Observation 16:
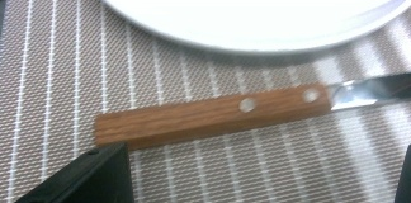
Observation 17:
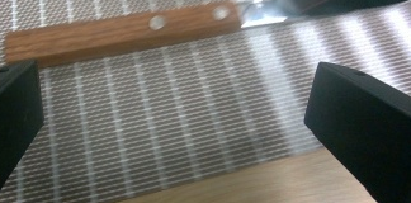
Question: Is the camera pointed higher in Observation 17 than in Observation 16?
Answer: no

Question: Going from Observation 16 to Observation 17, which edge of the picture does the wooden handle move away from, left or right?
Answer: right

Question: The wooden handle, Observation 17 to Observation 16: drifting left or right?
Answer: right

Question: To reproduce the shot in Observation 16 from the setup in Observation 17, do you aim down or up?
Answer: up

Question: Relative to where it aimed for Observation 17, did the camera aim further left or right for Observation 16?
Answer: left

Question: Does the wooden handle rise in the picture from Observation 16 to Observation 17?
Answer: yes

